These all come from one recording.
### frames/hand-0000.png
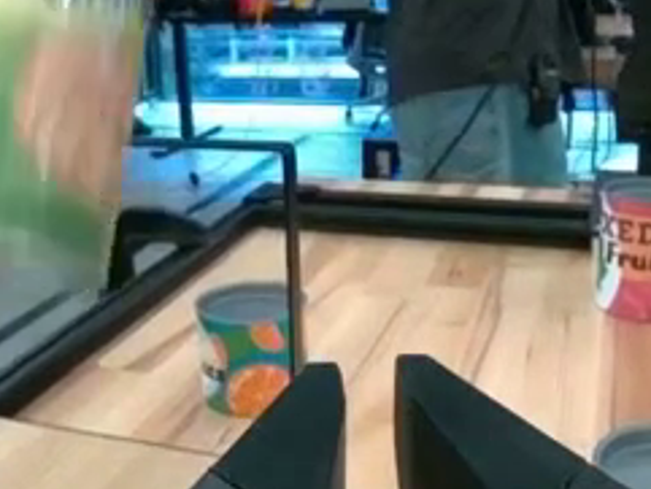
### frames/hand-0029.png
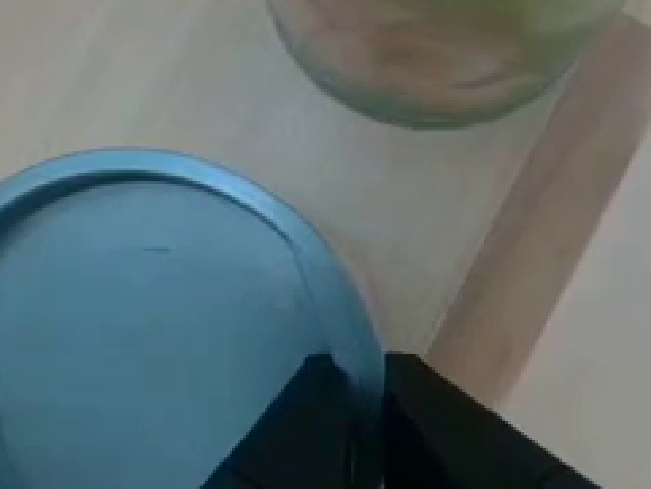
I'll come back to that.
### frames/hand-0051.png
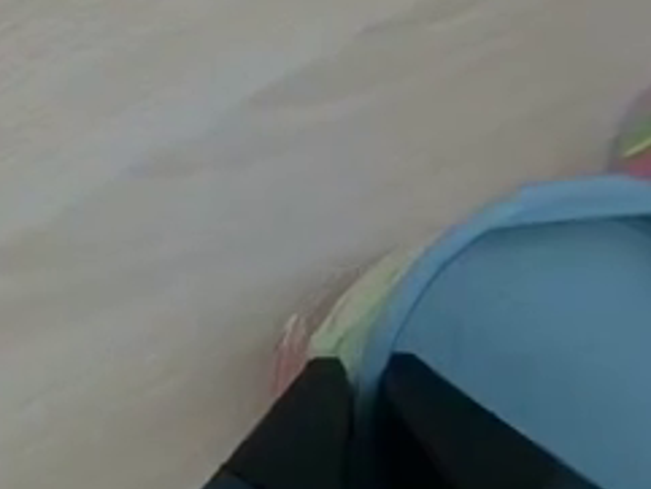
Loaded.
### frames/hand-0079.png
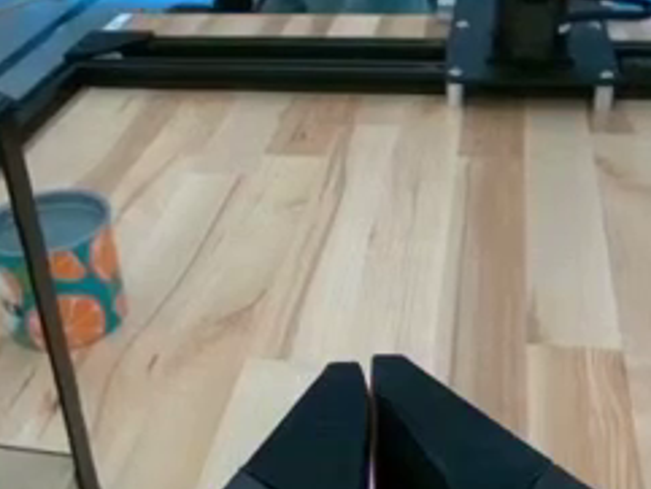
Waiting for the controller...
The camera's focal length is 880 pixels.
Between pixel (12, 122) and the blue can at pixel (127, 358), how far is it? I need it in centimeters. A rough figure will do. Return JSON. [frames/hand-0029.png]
{"answer_cm": 7}
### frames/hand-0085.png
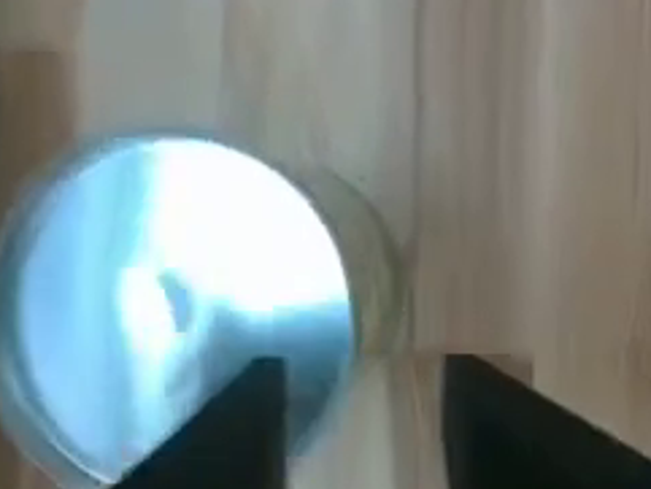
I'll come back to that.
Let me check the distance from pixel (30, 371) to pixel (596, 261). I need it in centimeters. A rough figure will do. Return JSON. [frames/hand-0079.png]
{"answer_cm": 30}
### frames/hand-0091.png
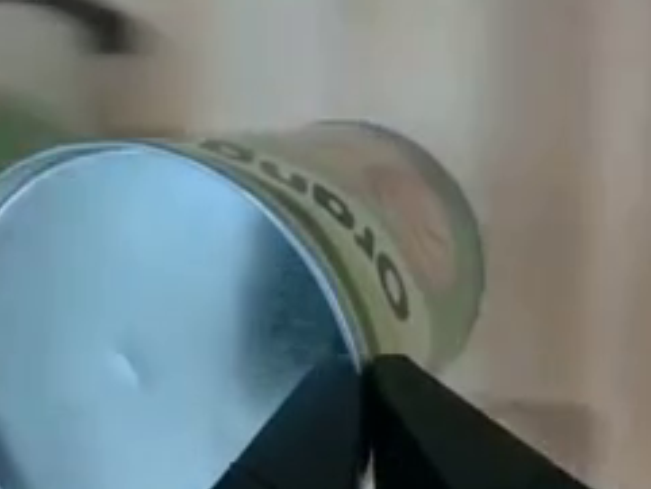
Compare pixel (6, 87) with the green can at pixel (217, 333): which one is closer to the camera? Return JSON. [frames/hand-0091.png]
{"answer": "green can at pixel (217, 333)"}
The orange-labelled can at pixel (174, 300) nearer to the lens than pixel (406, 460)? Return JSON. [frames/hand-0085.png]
{"answer": true}
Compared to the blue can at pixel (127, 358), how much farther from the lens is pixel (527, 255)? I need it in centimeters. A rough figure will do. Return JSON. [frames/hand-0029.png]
{"answer_cm": 9}
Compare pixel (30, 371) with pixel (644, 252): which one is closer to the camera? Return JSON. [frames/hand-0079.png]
{"answer": "pixel (30, 371)"}
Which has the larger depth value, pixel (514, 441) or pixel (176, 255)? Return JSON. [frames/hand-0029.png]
{"answer": "pixel (176, 255)"}
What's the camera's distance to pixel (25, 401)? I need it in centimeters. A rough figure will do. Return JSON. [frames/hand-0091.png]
{"answer_cm": 13}
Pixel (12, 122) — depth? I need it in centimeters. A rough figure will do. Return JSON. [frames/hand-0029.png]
{"answer_cm": 17}
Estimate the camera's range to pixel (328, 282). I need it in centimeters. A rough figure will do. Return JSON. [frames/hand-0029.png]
{"answer_cm": 12}
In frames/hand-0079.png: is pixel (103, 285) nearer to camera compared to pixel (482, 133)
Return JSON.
{"answer": true}
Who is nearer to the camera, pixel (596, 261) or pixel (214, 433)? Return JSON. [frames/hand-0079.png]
{"answer": "pixel (214, 433)"}
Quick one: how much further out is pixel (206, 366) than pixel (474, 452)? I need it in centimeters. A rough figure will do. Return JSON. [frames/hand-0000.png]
{"answer_cm": 42}
